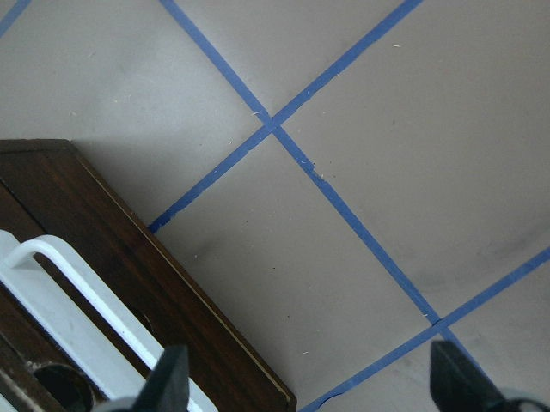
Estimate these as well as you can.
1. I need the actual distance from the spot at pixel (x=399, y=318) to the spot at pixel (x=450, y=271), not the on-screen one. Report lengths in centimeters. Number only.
6.6
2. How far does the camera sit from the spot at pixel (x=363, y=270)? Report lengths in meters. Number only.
0.375
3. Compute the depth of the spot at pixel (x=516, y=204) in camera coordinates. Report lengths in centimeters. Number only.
34.7
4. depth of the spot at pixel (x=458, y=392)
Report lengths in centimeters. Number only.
12.2
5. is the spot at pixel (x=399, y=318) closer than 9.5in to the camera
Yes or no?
no
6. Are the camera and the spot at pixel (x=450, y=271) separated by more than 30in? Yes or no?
no
